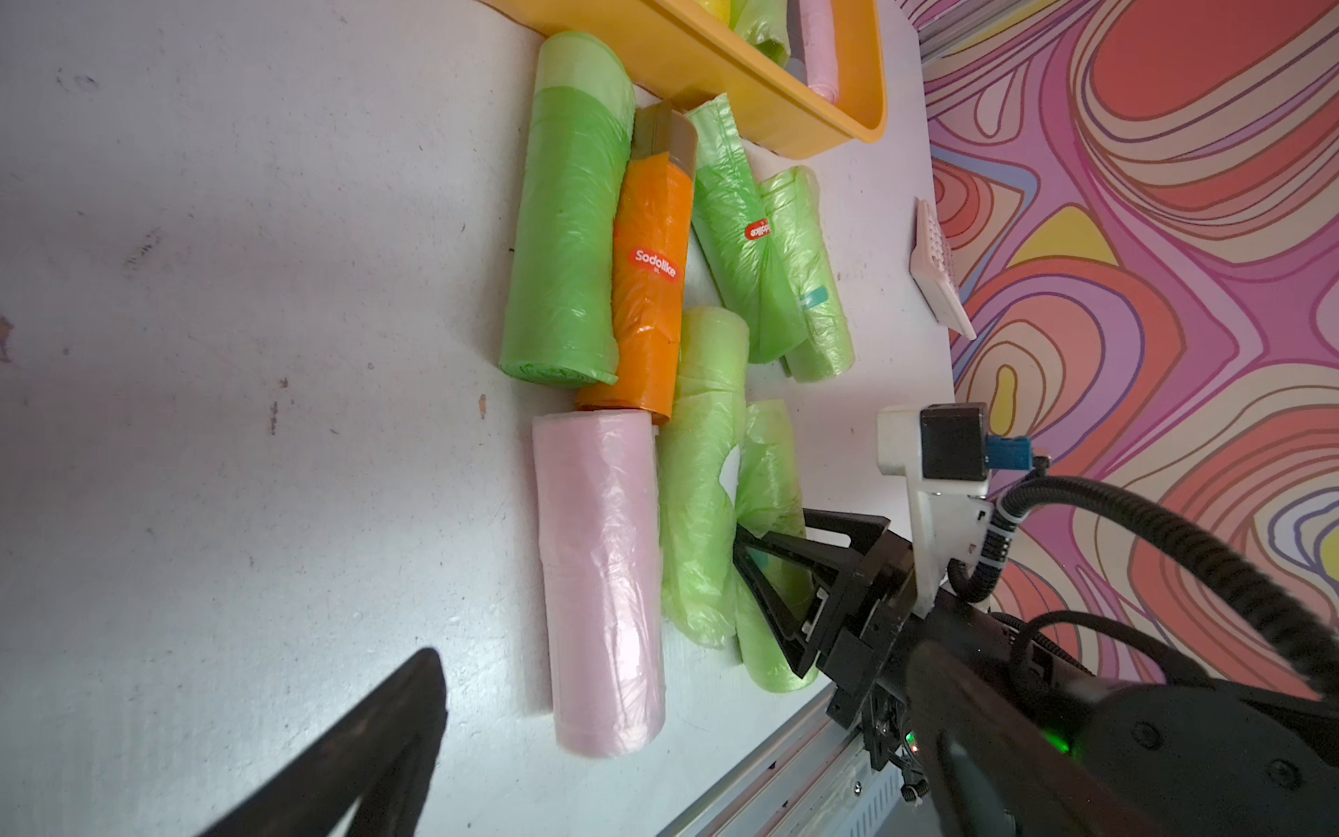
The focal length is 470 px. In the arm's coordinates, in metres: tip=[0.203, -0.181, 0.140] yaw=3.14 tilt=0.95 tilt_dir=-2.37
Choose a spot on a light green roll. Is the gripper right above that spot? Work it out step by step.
Light green roll: pixel (704, 431)
Spot straight below the gripper: (443, 582)
Error right in the image ≈ 0.103 m
Error up in the image ≈ 0.059 m
Image right, in the arm's axes = (cos(yaw), sin(yaw)) = (cos(3.14), sin(3.14)) = (-1.000, 0.002)
Image up, in the arm's axes = (-sin(yaw), cos(yaw)) = (-0.002, -1.000)
Move = error right × image right + error up × image up = 0.103 × (-1.000, 0.002) + 0.059 × (-0.002, -1.000) = (-0.103, -0.059) m
New position = tip + move = (0.203, -0.181) + (-0.103, -0.059) = (0.100, -0.240) m
Length of the move = √((-0.103)² + (-0.059)²) = 0.119 m
Lined up (within 0.02 m)? 0.119 ≥ 0.02, so no
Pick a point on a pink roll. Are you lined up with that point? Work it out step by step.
Pink roll: pixel (593, 448)
Spot straight below the gripper: (443, 582)
Error right in the image ≈ 0.040 m
Error up in the image ≈ 0.049 m
Image right, in the arm's axes = (cos(yaw), sin(yaw)) = (cos(3.14), sin(3.14)) = (-1.000, 0.002)
Image up, in the arm's axes = (-sin(yaw), cos(yaw)) = (-0.002, -1.000)
Move = error right × image right + error up × image up = 0.040 × (-1.000, 0.002) + 0.049 × (-0.002, -1.000) = (-0.040, -0.049) m
New position = tip + move = (0.203, -0.181) + (-0.040, -0.049) = (0.163, -0.230) m
Length of the move = √((-0.040)² + (-0.049)²) = 0.063 m
Lined up (within 0.02 m)? 0.063 ≥ 0.02, so no
